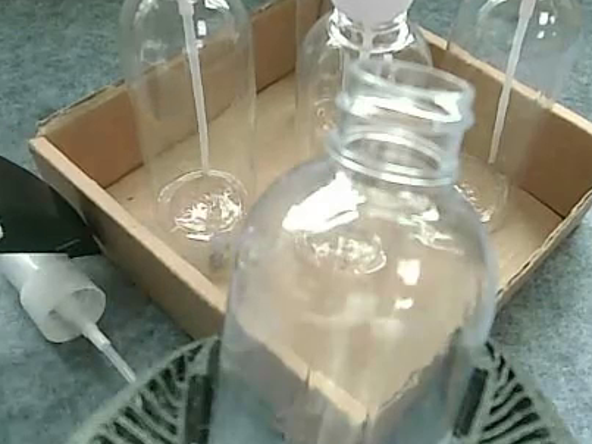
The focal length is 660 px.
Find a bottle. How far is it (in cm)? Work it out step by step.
Pixel: (185, 41)
Edge pixels: (125, 77), (253, 69)
Size in pixels = sqrt((253 - 125)^2 + (77 - 69)^2) = 128 px
Physical size ≈ 3.9 cm
Depth = focal length * physical size / size in pixels = 660 * 3.9 / 128 = 20.1 cm
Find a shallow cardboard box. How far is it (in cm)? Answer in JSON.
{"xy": [85, 149], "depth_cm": 25.0}
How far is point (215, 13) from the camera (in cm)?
18.9
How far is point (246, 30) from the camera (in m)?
0.201
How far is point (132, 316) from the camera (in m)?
0.236
